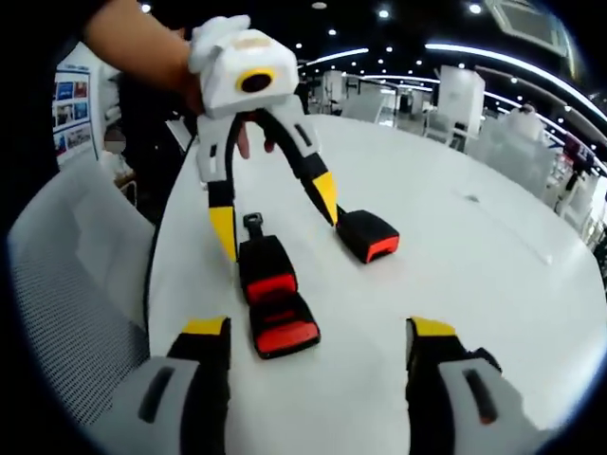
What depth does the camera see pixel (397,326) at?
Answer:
Roughly 15 centimetres from the viewpoint.
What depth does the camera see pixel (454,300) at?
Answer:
Roughly 17 centimetres from the viewpoint.
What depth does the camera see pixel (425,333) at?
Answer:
Roughly 8 centimetres from the viewpoint.
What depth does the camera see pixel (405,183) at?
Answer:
Roughly 39 centimetres from the viewpoint.
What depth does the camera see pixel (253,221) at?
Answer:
Roughly 27 centimetres from the viewpoint.
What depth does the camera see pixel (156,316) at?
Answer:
Roughly 15 centimetres from the viewpoint.
